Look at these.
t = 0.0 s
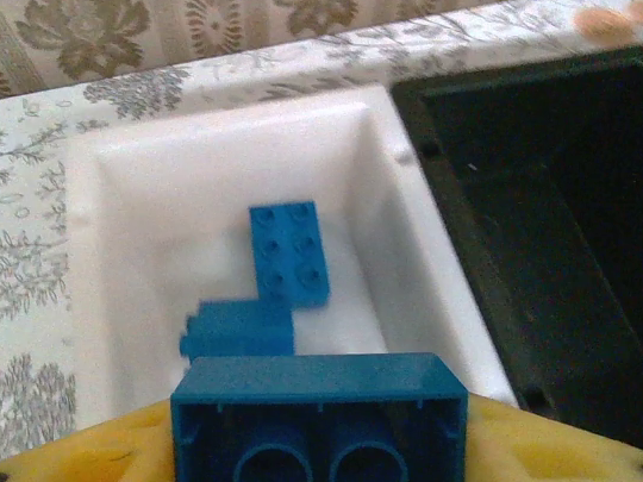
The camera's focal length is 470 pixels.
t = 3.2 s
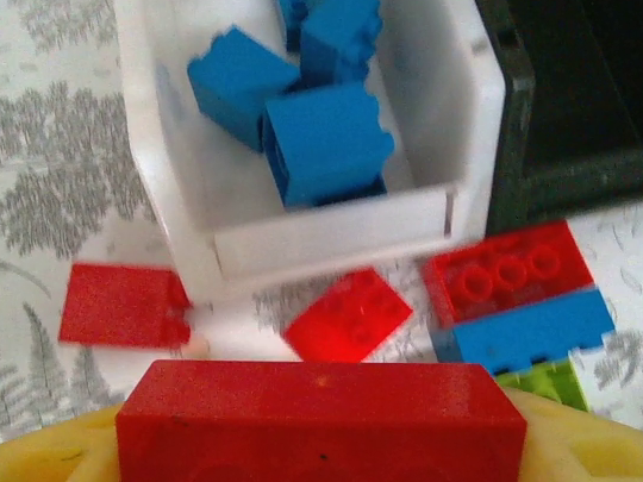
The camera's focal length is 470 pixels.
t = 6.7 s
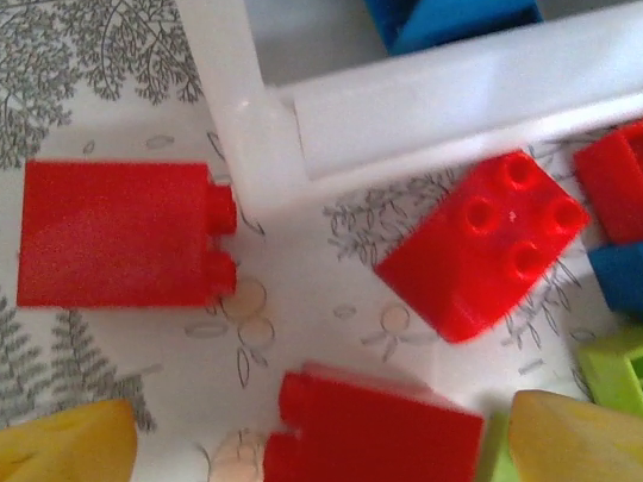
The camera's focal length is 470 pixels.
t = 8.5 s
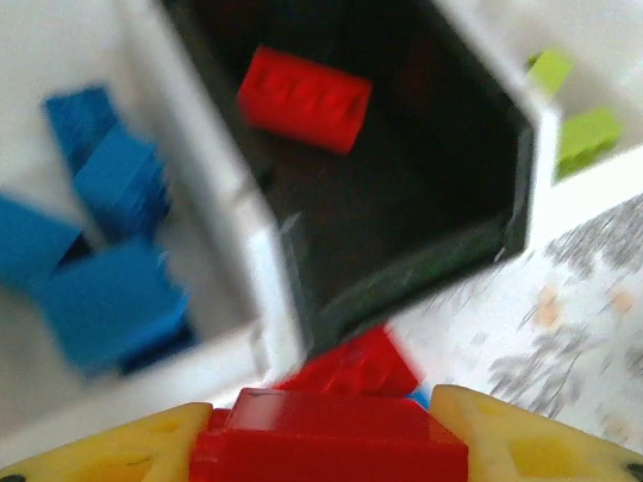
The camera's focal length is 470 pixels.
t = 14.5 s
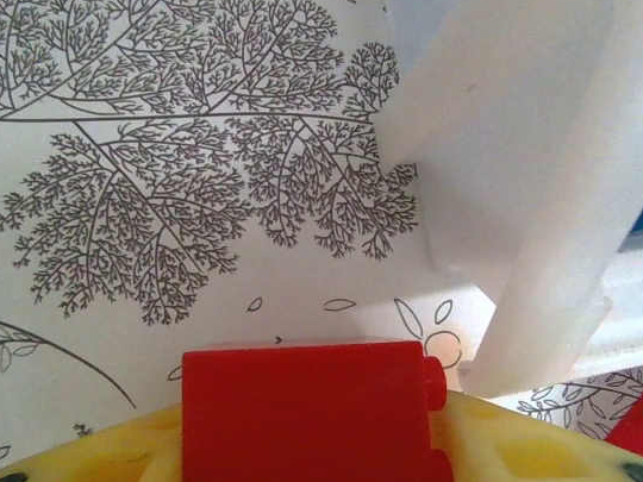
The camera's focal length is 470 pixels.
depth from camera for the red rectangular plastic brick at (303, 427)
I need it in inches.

3

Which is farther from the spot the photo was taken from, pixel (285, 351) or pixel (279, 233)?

pixel (279, 233)

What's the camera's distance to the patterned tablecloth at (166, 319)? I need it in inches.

4

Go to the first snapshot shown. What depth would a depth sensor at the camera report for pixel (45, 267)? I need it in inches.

9

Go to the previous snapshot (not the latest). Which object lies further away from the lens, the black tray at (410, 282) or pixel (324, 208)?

pixel (324, 208)

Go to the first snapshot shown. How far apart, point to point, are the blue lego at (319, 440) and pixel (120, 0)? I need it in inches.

10

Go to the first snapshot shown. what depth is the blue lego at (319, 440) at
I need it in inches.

3

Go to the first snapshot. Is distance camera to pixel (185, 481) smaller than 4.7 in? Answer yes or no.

yes

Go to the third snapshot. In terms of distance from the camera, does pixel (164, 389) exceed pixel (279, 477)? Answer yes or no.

yes

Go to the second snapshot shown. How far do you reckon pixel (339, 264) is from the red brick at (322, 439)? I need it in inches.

5

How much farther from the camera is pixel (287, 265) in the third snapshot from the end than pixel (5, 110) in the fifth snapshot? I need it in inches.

1

